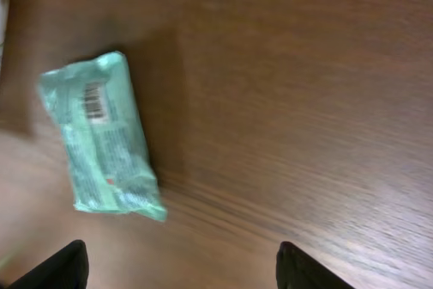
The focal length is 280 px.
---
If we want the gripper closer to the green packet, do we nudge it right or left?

Left

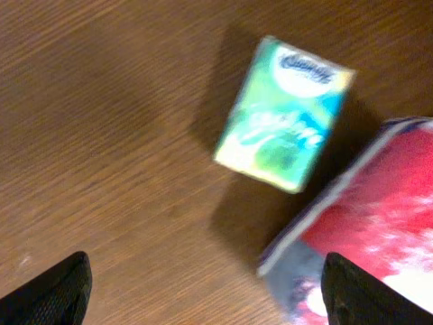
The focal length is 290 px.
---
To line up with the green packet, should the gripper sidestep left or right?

Right

